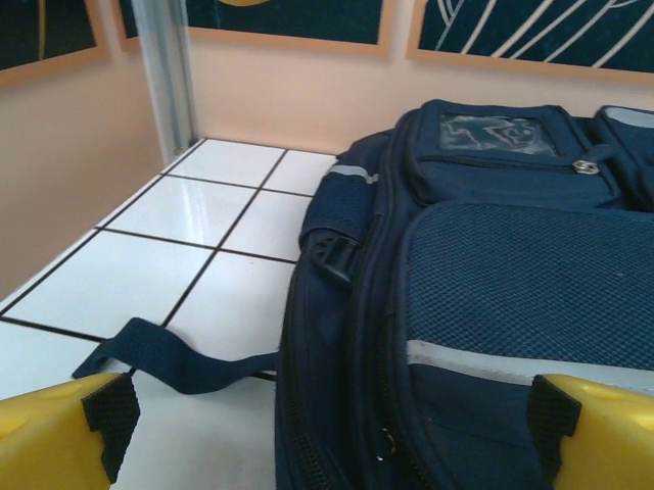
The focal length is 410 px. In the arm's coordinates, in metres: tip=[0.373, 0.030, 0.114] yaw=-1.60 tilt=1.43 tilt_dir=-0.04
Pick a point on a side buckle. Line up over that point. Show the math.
Side buckle: at (335, 255)
Where the gripper would land: below the picture
Gap right in the picture ≈ 0.007 m
Gap up in the picture ≈ 0.118 m
Picture right, in the arm's axes = (cos(yaw), sin(yaw)) = (cos(-1.60), sin(-1.60)) = (-0.029, -1.000)
Picture up, in the arm's axes = (-sin(yaw), cos(yaw)) = (1.000, -0.029)
Move = gap right · picture right + gap up · picture up = 0.007 · (-0.029, -1.000) + 0.118 · (1.000, -0.029) = (0.118, -0.010) m
Goal = tip + move = (0.373, 0.030) + (0.118, -0.010) = (0.491, 0.020) m
Length of the move = √(0.118² + (-0.010)²) = 0.118 m
Lined up before the move (within 0.02 m)? 0.118 ≥ 0.02, so no
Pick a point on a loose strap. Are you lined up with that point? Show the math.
Loose strap: at (174, 359)
Where the gripper would land: below the picture
Gap right in the picture ≈ -0.078 m
Gap up in the picture ≈ 0.087 m
Picture right, in the arm's axes = (cos(yaw), sin(yaw)) = (cos(-1.60), sin(-1.60)) = (-0.029, -1.000)
Picture up, in the arm's axes = (-sin(yaw), cos(yaw)) = (1.000, -0.029)
Move = gap right · picture right + gap up · picture up = -0.078 · (-0.029, -1.000) + 0.087 · (1.000, -0.029) = (0.089, 0.075) m
Goal = tip + move = (0.373, 0.030) + (0.089, 0.075) = (0.462, 0.105) m
Length of the move = √(0.089² + 0.075²) = 0.116 m
Lined up (within 0.02 m)? 0.116 ≥ 0.02, so no
